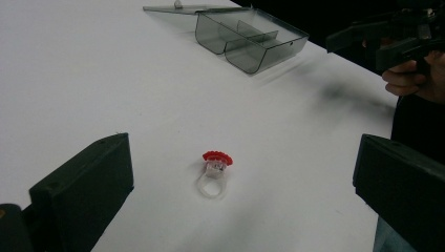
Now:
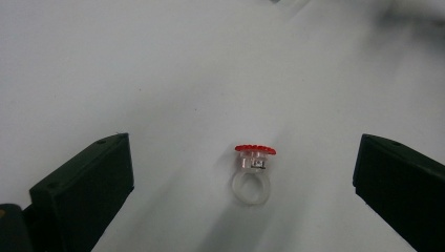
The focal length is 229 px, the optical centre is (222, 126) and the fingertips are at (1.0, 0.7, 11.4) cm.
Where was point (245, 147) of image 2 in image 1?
[210, 153]
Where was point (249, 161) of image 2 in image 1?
[212, 163]
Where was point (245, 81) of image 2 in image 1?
[219, 119]
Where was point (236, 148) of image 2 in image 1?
[203, 156]
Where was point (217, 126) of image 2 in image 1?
[192, 144]
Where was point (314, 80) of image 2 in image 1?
[271, 124]
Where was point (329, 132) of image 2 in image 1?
[279, 159]
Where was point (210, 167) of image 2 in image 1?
[182, 170]
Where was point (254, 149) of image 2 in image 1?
[217, 156]
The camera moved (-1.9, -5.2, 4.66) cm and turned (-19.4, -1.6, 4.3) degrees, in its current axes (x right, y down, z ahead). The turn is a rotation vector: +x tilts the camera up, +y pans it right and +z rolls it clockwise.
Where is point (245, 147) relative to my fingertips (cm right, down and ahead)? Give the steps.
In image 1: (210, 153)
Lens distortion: small
Corrected for the turn = (210, 153) rotated by (19.4, 1.6, -4.3) degrees = (215, 75)
Parallax in y = 75 − 147 = -72 px
Pixels from centre = 75 − 126 = -51 px
Depth = (focal length × move down − pixels from centre × move ahead) / parallax = (229 × (-5.2) − (-51) × 4.66) / (-72) = (-1190.8 − (-237.66)) / (-72) = -953.14 / (-72) = 13.2 cm
Right of the camera = (x − centre x) × depth / focal length = (245 − 222) × 13.2 / 229 = 1.3 cm
Down from the camera = (y − centre y) × depth / focal length = (147 − 126) × 13.2 / 229 = 1.2 cm
Offset = (right, down, depth) − fingertips = (1.3, 1.2, 13.2) − (1.0, 0.7, 11.4) = (0.3, 0.5, 1.8) cm
Between the fingers? no
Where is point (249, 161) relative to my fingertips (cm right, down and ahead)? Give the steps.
In image 1: (212, 163)
Lens distortion: small
Corrected for the turn = (212, 163) rotated by (19.4, 1.6, -4.3) degrees = (218, 85)
Parallax in y = 85 − 161 = -76 px
Pixels from centre = 85 − 126 = -41 px
Depth = (focal length × move down − pixels from centre × move ahead) / parallax = (229 × (-5.2) − (-41) × 4.66) / (-76) = (-1190.8 − (-191.06)) / (-76) = -999.74 / (-76) = 13.2 cm
Right of the camera = (x − centre x) × depth / focal length = (249 − 222) × 13.2 / 229 = 1.6 cm
Down from the camera = (y − centre y) × depth / focal length = (161 − 126) × 13.2 / 229 = 2.0 cm
Offset = (right, down, depth) − fingertips = (1.6, 2.0, 13.2) − (1.0, 0.7, 11.4) = (0.6, 1.3, 1.8) cm
Between the fingers? maybe
